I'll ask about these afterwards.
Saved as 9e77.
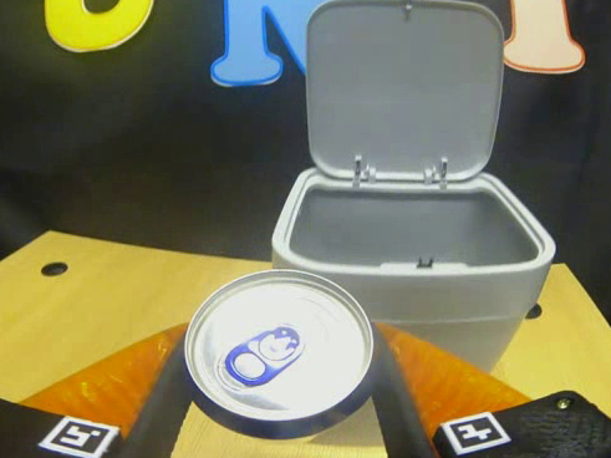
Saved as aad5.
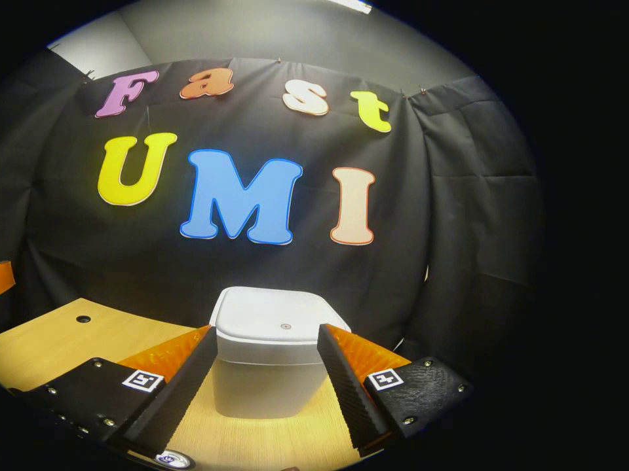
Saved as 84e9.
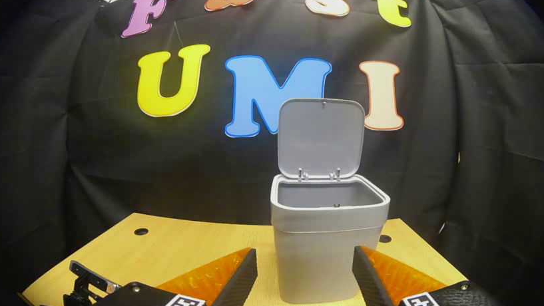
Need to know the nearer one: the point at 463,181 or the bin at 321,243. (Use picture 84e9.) The bin at 321,243 is closer to the camera.
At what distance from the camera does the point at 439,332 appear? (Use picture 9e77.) I'd estimate 9.8 in.
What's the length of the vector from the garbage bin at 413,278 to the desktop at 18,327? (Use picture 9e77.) I'd say 22.8 in.
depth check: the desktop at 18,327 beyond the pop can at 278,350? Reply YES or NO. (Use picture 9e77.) YES.
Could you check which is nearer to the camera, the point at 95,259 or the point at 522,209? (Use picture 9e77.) The point at 522,209.
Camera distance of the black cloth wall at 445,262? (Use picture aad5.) Around 27.5 in.
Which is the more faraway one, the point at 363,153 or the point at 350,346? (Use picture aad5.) The point at 363,153 is deeper.
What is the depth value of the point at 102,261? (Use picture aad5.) It's about 16.0 in away.
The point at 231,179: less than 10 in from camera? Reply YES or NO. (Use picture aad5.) NO.
